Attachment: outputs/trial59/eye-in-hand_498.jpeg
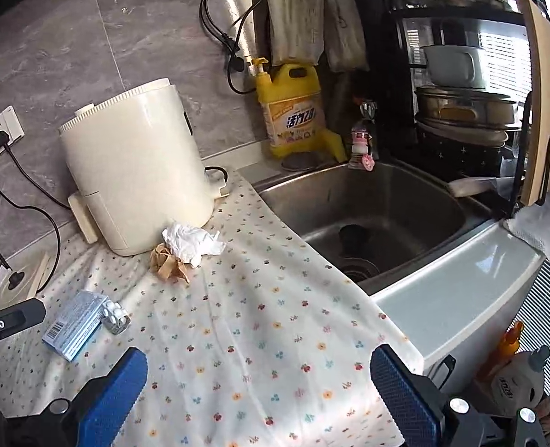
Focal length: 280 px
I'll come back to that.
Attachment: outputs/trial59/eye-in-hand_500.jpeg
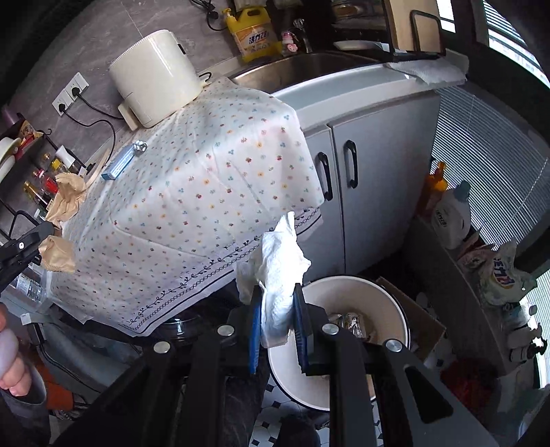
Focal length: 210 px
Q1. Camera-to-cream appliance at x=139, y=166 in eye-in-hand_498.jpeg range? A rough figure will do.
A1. 37 cm

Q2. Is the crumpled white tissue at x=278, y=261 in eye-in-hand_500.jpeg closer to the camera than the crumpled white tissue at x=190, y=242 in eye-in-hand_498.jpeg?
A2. yep

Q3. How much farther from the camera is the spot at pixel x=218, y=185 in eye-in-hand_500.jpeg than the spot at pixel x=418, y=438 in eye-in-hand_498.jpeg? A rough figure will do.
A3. 23 cm

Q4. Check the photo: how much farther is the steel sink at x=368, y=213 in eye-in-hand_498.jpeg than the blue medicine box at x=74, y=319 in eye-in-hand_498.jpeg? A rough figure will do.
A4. 31 cm

